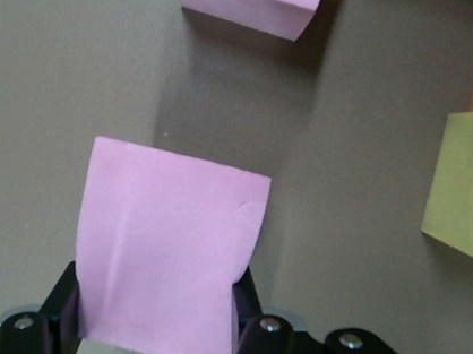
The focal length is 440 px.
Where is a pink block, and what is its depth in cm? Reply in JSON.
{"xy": [171, 222], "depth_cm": 14.2}
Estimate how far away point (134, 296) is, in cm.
14.1
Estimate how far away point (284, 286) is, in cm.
22.4
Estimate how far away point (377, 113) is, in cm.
21.7
